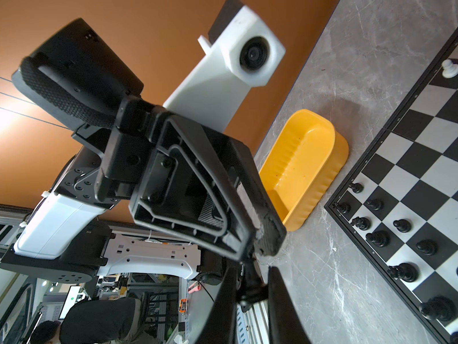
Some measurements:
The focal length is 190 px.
where is the yellow tray located at [307, 156] relative to the black chessman located at [439, 308] in camera left/right, up/down, forward/back terms? Use centimetres. Count right and down and forward as positive. [-6.1, -15.9, 26.2]
In this wrist-camera image, is the yellow tray located at [307, 156] farther from the camera than the board located at [444, 165] or closer to it? farther
To reach the board located at [444, 165], which way would the yellow tray located at [307, 156] need to slide across the image, right or left? right
